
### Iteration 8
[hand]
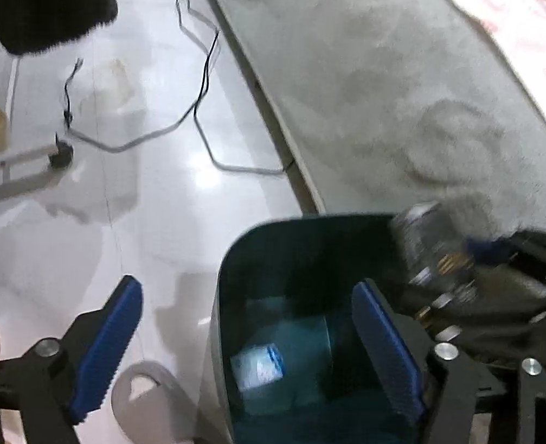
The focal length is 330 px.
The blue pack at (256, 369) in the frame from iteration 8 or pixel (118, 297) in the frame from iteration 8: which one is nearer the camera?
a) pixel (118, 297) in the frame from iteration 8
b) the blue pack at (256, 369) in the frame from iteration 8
a
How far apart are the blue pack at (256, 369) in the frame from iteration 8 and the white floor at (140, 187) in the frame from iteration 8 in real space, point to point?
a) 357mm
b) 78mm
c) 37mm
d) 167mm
a

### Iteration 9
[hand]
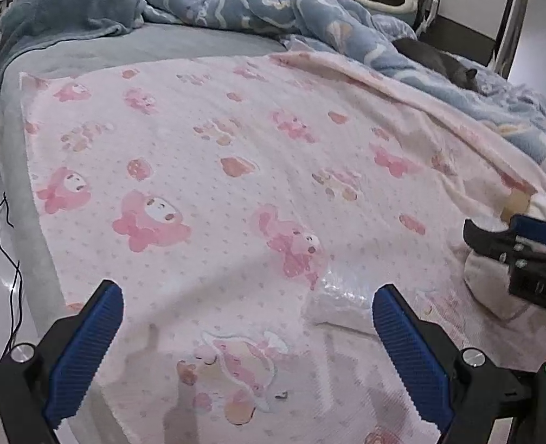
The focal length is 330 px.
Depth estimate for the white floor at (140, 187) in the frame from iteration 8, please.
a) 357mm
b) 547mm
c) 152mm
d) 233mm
b
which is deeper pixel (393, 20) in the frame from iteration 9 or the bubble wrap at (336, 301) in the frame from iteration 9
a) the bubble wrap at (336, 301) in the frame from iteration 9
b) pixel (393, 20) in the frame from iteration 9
b
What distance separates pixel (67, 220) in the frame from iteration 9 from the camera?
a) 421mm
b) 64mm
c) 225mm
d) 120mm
c
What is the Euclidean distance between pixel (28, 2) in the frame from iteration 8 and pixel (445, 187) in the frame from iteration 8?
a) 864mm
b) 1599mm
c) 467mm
c
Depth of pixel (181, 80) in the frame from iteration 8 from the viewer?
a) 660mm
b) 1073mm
a
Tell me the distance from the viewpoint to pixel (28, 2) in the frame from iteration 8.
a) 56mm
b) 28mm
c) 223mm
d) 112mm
c
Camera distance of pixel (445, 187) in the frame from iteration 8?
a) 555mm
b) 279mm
b
